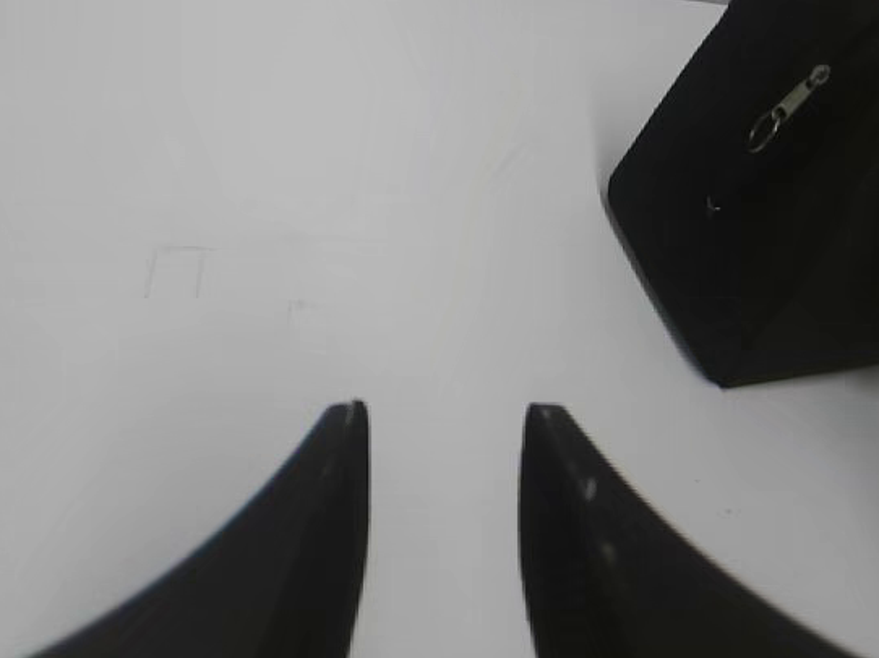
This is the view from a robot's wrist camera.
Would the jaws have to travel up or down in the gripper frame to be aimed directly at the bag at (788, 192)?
It's down in the gripper's frame.
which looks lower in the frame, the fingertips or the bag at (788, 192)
In the frame, the fingertips appear lower than the bag at (788, 192).
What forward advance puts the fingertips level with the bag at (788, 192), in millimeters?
241 millimeters ahead.
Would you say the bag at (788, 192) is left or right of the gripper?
Hmm, right.
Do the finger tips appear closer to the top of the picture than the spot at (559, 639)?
Yes.
